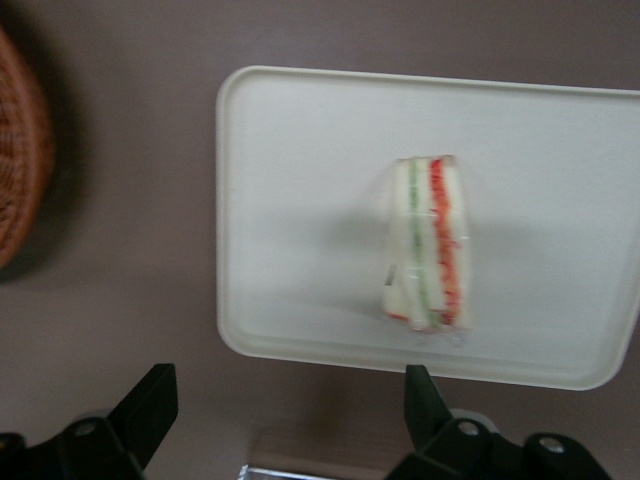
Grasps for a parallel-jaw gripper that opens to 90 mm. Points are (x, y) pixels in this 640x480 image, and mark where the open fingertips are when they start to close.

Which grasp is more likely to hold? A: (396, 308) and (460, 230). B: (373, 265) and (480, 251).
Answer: B

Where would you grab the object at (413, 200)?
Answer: [[377, 248], [475, 245]]

